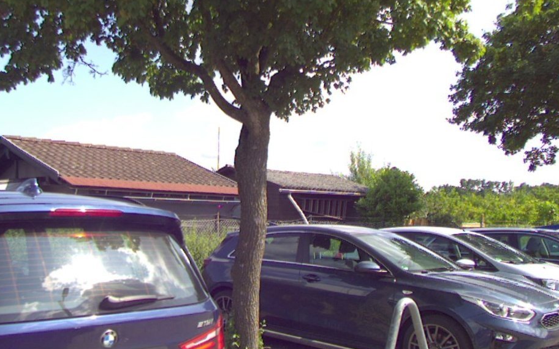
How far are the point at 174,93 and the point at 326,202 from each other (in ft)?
42.6

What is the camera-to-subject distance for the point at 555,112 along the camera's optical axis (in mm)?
17706

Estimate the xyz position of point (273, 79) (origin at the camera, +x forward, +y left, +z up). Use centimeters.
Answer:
(571, 7, 84)

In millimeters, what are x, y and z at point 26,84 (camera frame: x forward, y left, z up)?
(5619, 2431, 845)

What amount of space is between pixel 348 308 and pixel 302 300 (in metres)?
0.59

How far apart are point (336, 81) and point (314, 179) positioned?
13443 millimetres

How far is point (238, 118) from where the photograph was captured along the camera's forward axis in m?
5.52

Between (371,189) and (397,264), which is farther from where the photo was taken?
(371,189)

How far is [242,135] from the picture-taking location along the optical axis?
566cm

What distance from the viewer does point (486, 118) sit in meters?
17.7

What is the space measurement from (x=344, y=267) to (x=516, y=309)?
169 centimetres

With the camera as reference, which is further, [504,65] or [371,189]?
[371,189]

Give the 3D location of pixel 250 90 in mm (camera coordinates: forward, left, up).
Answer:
(5472, 271, 714)

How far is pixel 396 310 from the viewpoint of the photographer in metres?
6.18

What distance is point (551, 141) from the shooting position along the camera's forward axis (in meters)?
21.1

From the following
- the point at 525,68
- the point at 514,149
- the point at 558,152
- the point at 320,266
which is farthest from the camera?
the point at 558,152

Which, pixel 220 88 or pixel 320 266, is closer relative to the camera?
pixel 220 88

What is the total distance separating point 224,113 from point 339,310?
2.50 metres

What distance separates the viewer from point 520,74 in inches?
621

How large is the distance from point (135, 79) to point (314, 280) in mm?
2918

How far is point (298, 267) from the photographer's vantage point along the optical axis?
22.9ft

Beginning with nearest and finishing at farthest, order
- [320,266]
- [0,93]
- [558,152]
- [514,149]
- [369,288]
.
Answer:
[0,93], [369,288], [320,266], [514,149], [558,152]

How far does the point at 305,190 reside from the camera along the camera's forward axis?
676 inches
